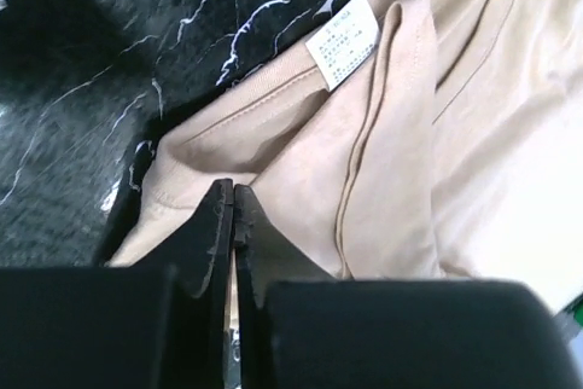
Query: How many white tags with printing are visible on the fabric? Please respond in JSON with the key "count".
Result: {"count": 1}
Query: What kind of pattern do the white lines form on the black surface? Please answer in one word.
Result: Veined
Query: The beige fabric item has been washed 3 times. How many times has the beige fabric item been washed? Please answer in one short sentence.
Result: The beige fabric item has been washed 3 times.
Query: i need the depth for the thing located at x=340, y=42
Report lengths in inches.
Result: 7.2in.
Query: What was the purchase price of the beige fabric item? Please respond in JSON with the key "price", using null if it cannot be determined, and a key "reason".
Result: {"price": null, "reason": "The purchase price cannot be determined from the photo."}
Query: The thing located at x=340, y=42 width (inches)?
Result: 1.2in.
